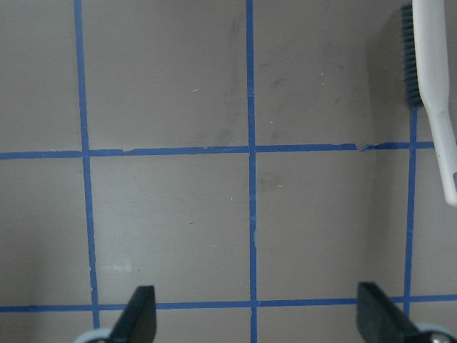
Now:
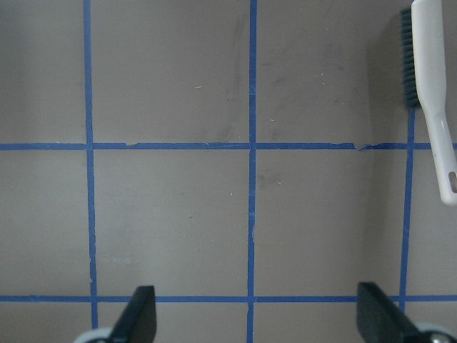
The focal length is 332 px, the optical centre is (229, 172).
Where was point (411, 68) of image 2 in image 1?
[413, 65]
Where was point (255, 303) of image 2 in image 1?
[258, 307]
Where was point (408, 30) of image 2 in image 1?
[409, 26]
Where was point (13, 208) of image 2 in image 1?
[10, 218]
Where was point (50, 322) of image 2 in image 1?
[51, 332]
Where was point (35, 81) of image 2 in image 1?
[27, 88]
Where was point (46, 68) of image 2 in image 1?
[38, 75]
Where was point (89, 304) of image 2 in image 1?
[90, 312]
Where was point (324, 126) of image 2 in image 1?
[325, 127]
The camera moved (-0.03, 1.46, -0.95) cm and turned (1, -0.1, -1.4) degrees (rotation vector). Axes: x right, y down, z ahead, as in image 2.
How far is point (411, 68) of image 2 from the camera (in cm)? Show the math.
In image 1: (413, 65)
Lens distortion: small
With the camera's turn undone = (413, 65) rotated by (-1, 0.1, 1.4) degrees = (415, 76)
Disparity in y = 76 - 68 = 8 px, too small to triangulate
Depth ≈ 47.8 cm
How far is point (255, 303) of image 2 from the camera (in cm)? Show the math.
In image 1: (258, 307)
Lens distortion: small
With the camera's turn undone = (258, 307) rotated by (-1, 0.1, 1.4) degrees = (255, 315)
Disparity in y = 315 - 303 = 12 px
Pixels from centre = 315 - 172 = 143 px
Depth = (focal length · move down - pixels from centre · move ahead) / disparity = (332 · 1.46 - 143 · (-0.95)) / 12 = (484.72 - (-135.85)) / 12 = 620.57 / 12 = 51.7 cm
